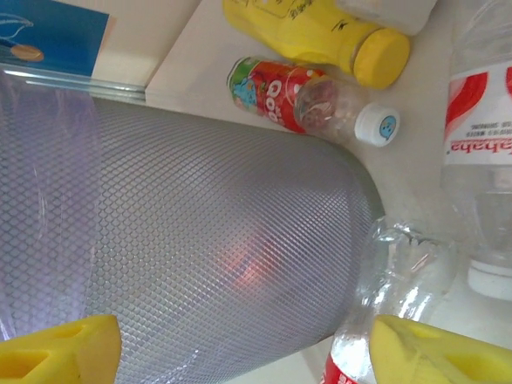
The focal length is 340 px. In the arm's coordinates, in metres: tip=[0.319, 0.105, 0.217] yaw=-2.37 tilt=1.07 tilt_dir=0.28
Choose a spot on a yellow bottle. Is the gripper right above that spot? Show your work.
Yellow bottle: pixel (309, 30)
Where the gripper would land: (509, 269)
Error right in the picture: about -0.139 m
Error up in the picture: about 0.174 m
Picture right, in the arm's axes = (cos(yaw), sin(yaw)) = (cos(-2.37), sin(-2.37)) = (-0.717, -0.697)
Picture up, in the arm's axes = (-sin(yaw), cos(yaw)) = (0.697, -0.717)
Move = error right * picture right + error up * picture up = -0.139 * (-0.717, -0.697) + 0.174 * (0.697, -0.717) = (0.221, -0.028) m
Goal = tip + move = (0.319, 0.105) + (0.221, -0.028) = (0.540, 0.077) m
Length of the move = sqrt(0.221^2 + (-0.028)^2) = 0.223 m
Lined up (within 0.02 m)? 0.223 >= 0.02, so no
